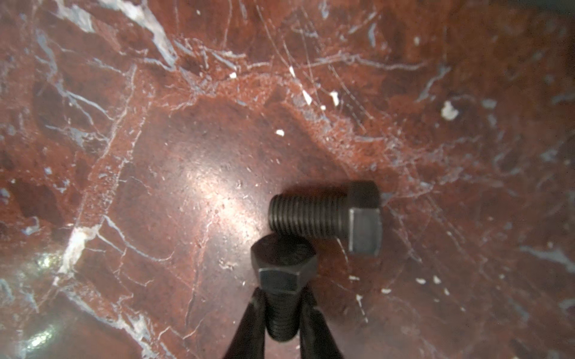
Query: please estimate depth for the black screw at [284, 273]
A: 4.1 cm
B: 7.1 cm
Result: B: 7.1 cm
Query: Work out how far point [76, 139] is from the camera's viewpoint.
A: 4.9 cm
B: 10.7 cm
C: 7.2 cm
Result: B: 10.7 cm
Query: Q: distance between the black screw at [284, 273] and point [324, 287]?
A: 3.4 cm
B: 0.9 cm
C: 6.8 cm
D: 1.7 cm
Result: A: 3.4 cm
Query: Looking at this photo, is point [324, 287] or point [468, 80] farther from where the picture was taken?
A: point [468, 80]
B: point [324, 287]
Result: B: point [324, 287]
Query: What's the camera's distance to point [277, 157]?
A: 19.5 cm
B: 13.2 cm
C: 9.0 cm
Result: C: 9.0 cm
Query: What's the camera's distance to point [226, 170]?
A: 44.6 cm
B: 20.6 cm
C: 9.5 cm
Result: C: 9.5 cm
